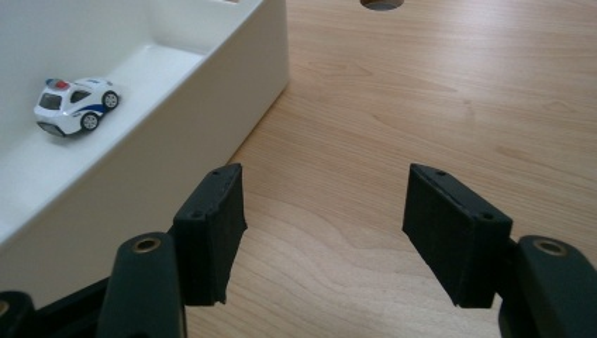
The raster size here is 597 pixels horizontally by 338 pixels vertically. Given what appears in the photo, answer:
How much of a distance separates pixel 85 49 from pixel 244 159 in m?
0.195

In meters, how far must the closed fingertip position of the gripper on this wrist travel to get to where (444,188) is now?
0.043

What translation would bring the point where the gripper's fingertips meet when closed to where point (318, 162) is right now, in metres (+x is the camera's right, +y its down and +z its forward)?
(0.007, -0.011, 0.113)

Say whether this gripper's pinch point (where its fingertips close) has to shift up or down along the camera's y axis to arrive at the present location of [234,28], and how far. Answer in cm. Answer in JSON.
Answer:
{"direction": "up", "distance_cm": 8.3}

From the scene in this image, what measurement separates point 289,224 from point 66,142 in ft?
0.690

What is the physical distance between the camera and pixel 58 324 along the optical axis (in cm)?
6.0

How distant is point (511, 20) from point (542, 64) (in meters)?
0.071

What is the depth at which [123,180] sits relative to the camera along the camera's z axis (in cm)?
13.9

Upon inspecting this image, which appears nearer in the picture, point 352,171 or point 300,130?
point 352,171

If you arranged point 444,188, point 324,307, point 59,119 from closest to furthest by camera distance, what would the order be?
point 444,188, point 324,307, point 59,119

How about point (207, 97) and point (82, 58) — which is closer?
point (207, 97)

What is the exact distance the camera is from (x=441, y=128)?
233mm

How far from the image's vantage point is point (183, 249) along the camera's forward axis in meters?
0.070

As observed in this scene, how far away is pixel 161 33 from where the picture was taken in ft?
1.071

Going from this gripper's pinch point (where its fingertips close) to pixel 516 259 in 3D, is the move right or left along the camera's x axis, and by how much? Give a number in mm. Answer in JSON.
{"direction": "right", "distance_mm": 39}

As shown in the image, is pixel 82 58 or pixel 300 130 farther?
pixel 82 58

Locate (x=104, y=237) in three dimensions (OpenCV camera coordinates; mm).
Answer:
(-91, 33, 144)

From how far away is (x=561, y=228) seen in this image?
0.181 meters

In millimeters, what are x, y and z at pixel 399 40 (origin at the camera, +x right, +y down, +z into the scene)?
(101, -128, 303)

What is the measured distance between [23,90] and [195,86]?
0.664ft

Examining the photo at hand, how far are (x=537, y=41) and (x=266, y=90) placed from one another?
25.7cm

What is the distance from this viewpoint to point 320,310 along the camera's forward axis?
168 millimetres

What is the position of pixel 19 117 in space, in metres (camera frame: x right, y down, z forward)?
(-0.234, -0.043, 0.255)

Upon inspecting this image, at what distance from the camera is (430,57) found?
28.3 cm

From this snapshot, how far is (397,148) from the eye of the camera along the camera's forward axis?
0.226 metres

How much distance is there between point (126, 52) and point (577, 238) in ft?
1.320

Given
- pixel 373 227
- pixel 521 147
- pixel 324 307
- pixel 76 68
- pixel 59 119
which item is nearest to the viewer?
pixel 324 307
